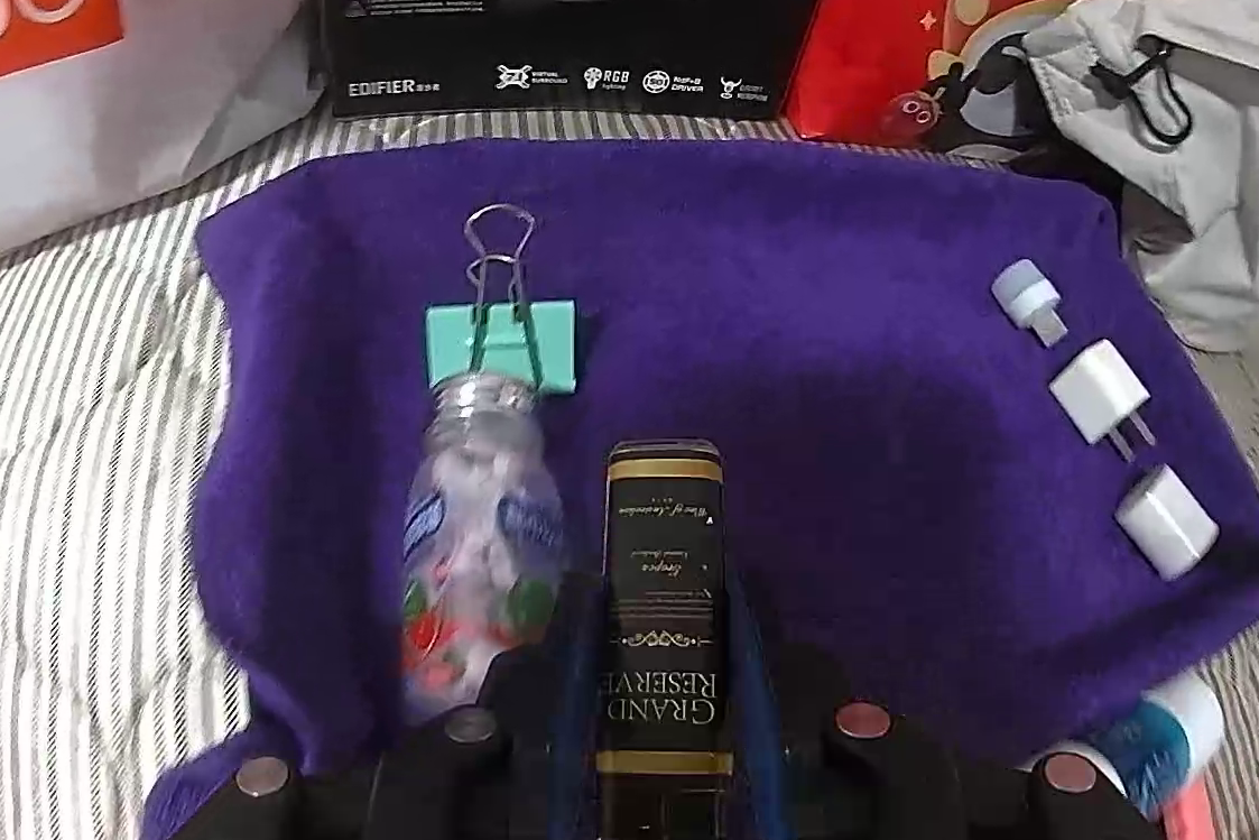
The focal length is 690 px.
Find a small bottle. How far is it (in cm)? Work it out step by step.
Position in the image: (482, 520)
Endpoints: (402, 546), (563, 547)
Apparent size = √((563 - 402)² + (547 - 546)²) = 161 px
Real size ≈ 3.5 cm
Depth = focal length · real size / apparent size = 690 · 3.5 / 161 = 15.0 cm
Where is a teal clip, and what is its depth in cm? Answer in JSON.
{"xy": [514, 339], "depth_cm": 18.6}
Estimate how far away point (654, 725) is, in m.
0.11
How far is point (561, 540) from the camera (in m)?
0.16
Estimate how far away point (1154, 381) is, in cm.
23.8
